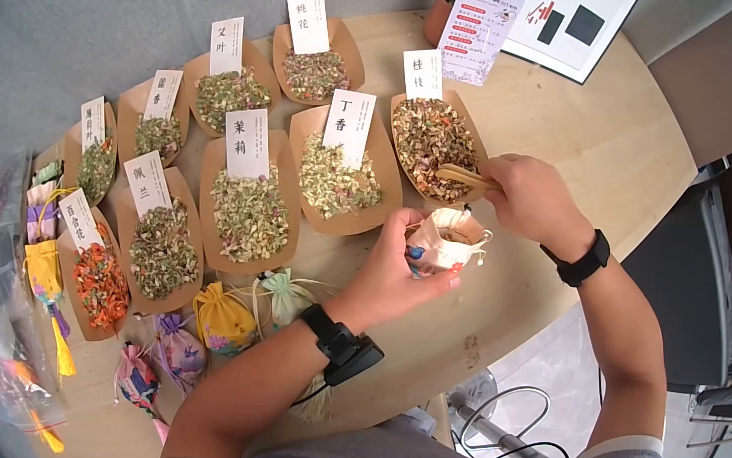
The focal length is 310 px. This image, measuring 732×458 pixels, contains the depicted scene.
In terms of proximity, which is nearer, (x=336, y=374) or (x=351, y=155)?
(x=336, y=374)

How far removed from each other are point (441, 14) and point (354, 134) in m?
0.261

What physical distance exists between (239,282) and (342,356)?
151 millimetres

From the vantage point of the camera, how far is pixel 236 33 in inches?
14.57

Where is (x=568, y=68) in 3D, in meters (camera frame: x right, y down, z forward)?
(0.426, -0.341, 0.487)

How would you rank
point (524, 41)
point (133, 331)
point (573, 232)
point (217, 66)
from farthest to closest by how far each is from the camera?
point (524, 41), point (217, 66), point (133, 331), point (573, 232)

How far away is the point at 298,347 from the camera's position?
283 mm

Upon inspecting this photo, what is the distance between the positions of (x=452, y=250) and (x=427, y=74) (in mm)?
250

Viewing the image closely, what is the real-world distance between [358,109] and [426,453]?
0.415m

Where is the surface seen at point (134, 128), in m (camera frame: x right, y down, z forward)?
(-0.355, -0.151, 0.357)

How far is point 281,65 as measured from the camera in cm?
39.5

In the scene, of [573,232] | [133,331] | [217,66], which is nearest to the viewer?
[573,232]

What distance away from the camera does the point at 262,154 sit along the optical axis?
14.29 inches

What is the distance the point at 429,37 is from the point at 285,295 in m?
0.462

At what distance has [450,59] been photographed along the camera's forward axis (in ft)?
1.375

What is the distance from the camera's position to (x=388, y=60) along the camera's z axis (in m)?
0.445

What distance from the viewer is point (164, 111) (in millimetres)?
362

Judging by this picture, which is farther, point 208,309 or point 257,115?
point 257,115

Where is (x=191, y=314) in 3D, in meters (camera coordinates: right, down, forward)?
(-0.215, 0.104, 0.325)

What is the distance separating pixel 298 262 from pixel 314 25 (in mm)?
352

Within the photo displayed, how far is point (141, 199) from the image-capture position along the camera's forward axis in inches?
12.84

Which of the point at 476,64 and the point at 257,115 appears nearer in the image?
the point at 257,115

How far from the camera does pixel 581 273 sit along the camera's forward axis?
0.255m
